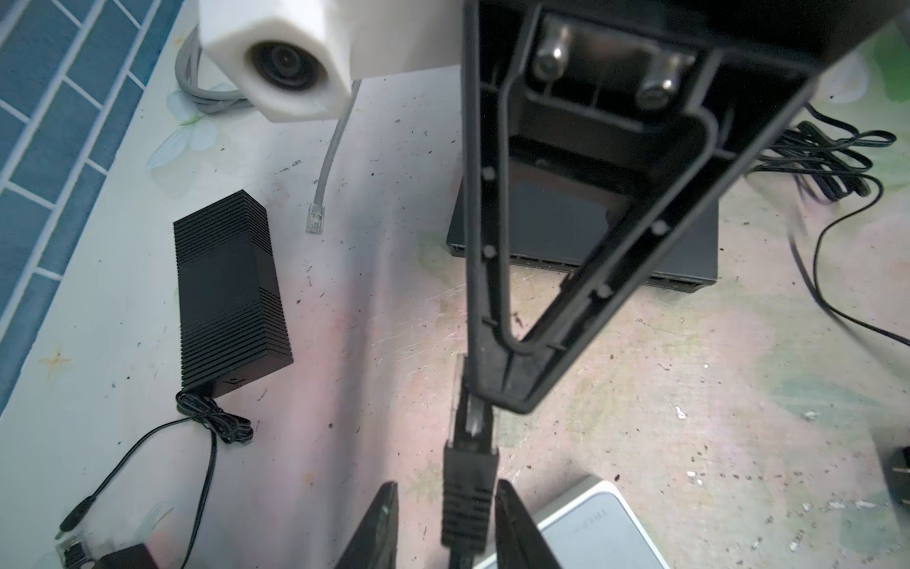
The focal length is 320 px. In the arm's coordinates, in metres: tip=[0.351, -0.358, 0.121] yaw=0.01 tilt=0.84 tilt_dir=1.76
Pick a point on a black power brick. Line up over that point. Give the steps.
Black power brick: pixel (226, 290)
Going straight down, the gripper lands at: (439, 494)
Gap right in the image ≈ -0.177 m
Gap up in the image ≈ 0.111 m
Image right, in the arm's axes = (cos(yaw), sin(yaw)) = (cos(0.01), sin(0.01)) = (1.000, 0.010)
Image up, in the arm's axes = (-sin(yaw), cos(yaw)) = (-0.010, 1.000)
Move = gap right * image right + gap up * image up = -0.177 * (1.000, 0.010) + 0.111 * (-0.010, 1.000) = (-0.178, 0.109) m
Goal = tip + move = (0.351, -0.358) + (-0.178, 0.109) = (0.173, -0.249) m
Length of the move = sqrt((-0.178)^2 + 0.109^2) = 0.209 m
Lined up to begin with (within 0.02 m)? 0.209 >= 0.02, so no
